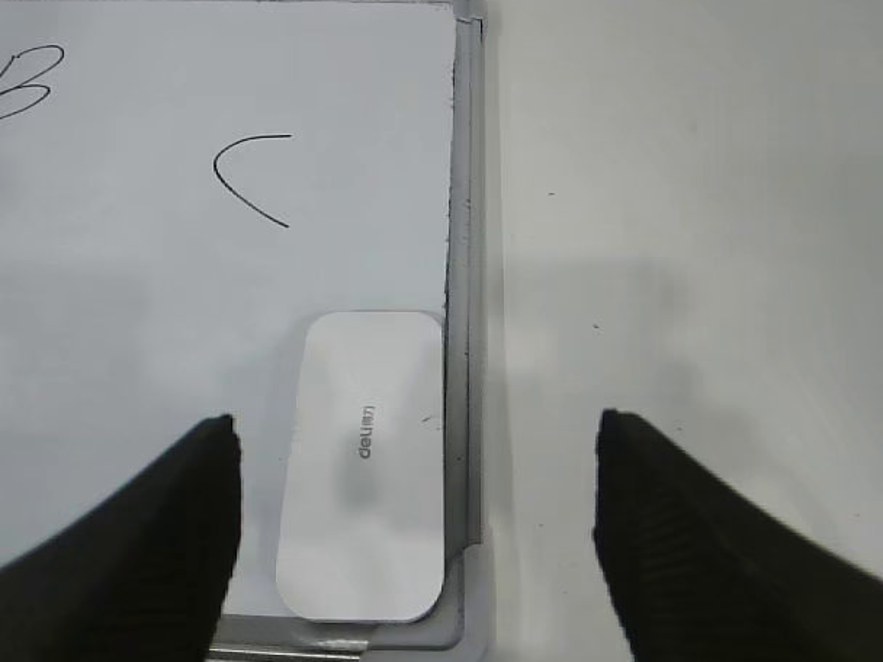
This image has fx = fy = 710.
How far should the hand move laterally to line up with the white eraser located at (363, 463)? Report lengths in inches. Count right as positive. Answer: -0.7
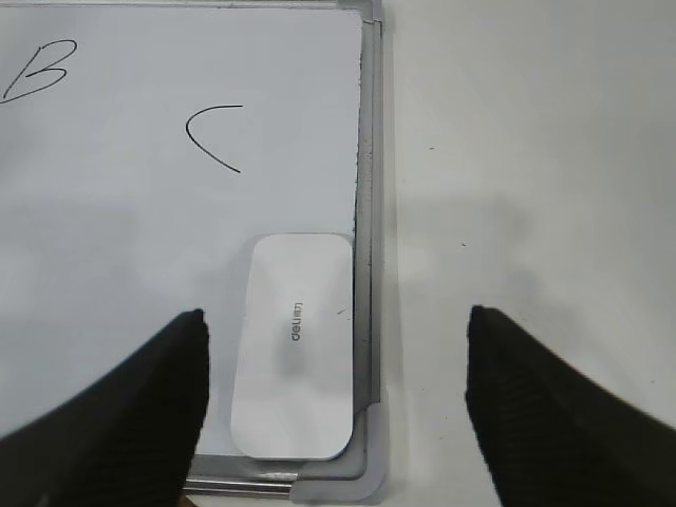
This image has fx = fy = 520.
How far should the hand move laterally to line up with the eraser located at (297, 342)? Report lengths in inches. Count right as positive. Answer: -0.7
